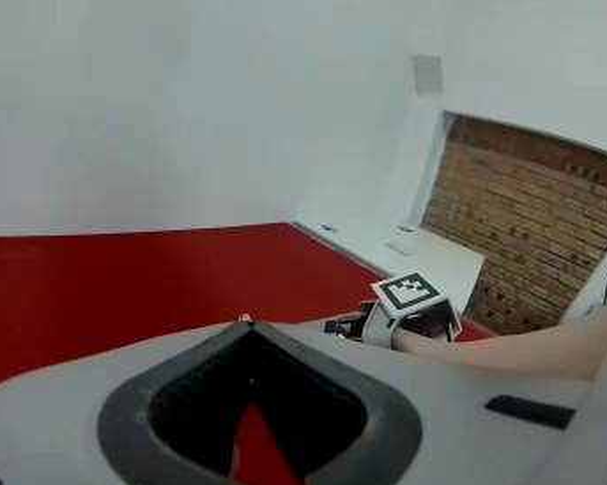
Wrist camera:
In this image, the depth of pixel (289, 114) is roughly 761 millimetres.
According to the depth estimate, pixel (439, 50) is 1172 millimetres from the camera.
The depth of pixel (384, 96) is 1156 millimetres.
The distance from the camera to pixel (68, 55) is 284 millimetres.
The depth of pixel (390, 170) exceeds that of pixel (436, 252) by 319 millimetres.
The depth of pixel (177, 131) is 527 millimetres.
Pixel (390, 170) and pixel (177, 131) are 1263 millimetres apart.
